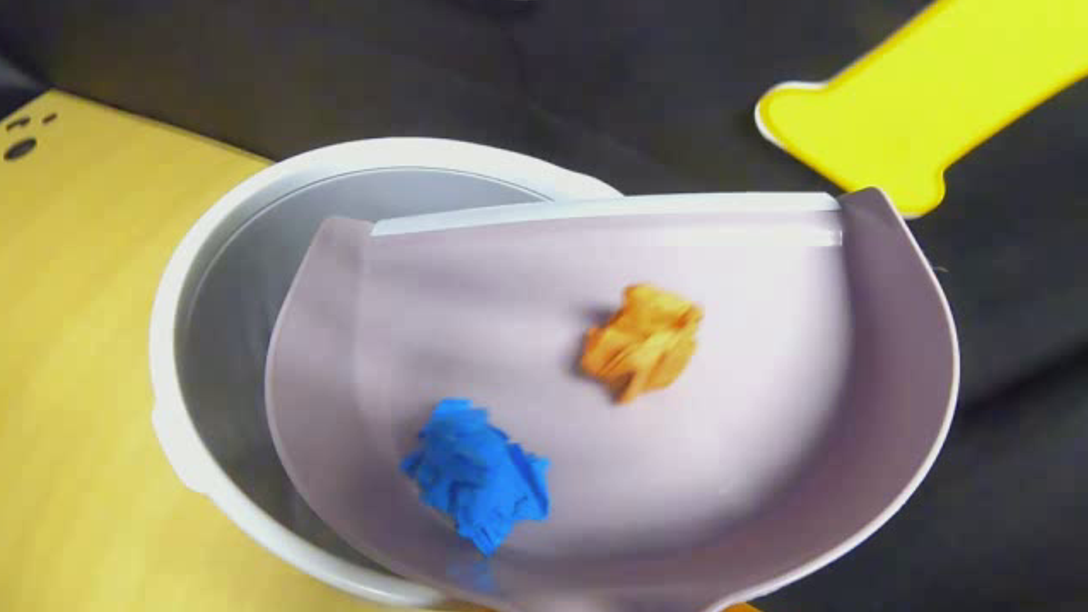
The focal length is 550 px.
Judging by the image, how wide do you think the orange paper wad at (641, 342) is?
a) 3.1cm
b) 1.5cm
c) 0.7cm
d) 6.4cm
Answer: a
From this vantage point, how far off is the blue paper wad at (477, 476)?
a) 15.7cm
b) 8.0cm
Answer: a
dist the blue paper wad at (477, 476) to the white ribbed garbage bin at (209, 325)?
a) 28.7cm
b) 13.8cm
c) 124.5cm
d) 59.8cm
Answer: b
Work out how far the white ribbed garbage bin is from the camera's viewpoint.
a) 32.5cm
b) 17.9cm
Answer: b
